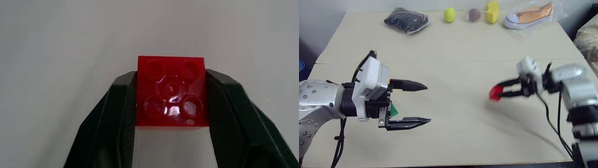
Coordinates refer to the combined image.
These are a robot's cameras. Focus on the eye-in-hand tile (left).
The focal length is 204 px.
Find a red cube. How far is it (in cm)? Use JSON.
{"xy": [172, 91], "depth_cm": 8.9}
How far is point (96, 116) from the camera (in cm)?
6.5
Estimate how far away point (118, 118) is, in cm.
6.3
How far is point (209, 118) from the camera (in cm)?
8.6
